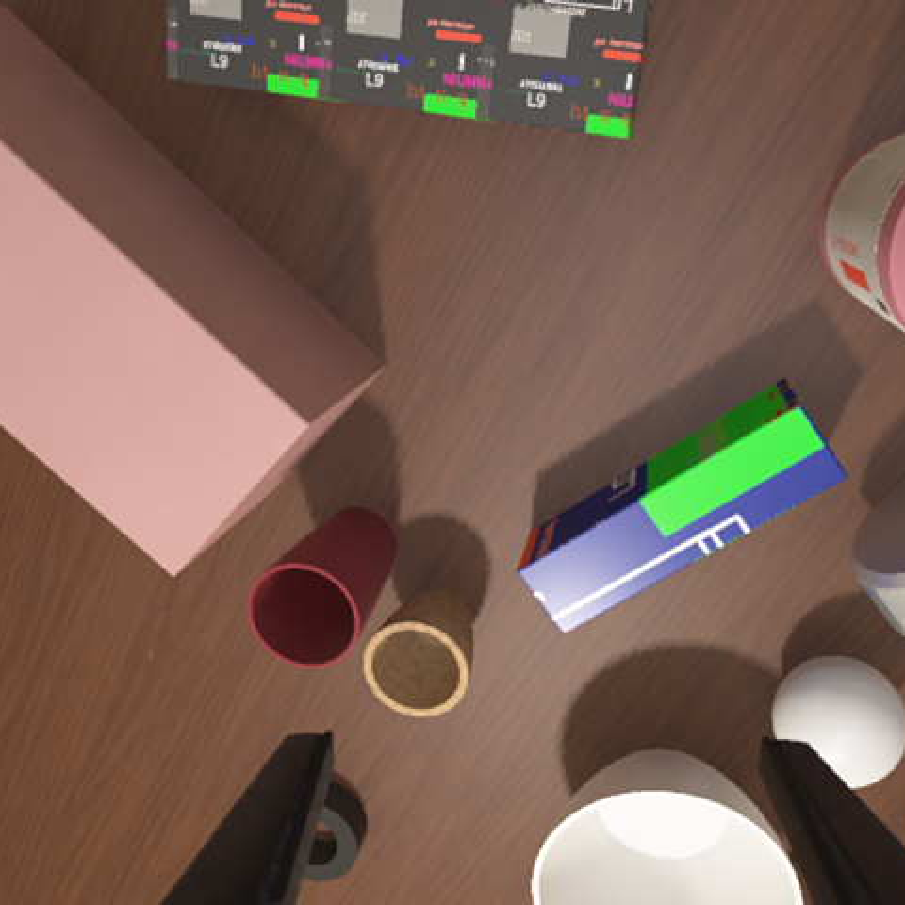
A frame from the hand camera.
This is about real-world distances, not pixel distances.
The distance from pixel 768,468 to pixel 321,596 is 8.4 inches.
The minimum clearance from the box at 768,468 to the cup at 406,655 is 1.6 inches.
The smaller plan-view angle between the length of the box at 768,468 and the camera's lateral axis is 37 deg.
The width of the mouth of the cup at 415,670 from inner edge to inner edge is 1.6 inches.
